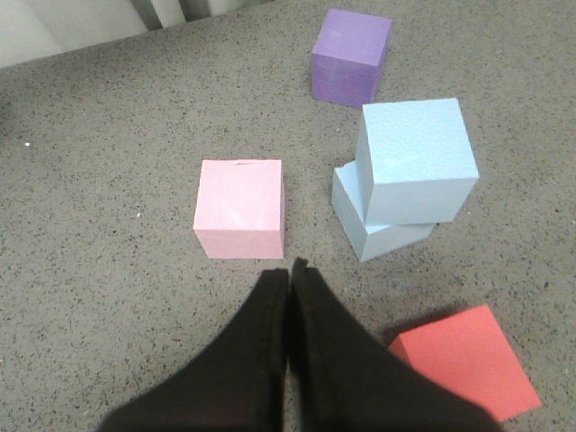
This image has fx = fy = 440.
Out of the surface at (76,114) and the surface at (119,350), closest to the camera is the surface at (119,350).
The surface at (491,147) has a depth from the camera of 40.7 cm.
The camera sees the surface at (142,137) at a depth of 43.1 cm.
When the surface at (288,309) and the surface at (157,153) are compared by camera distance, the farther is the surface at (157,153).
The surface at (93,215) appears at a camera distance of 39.1 cm.
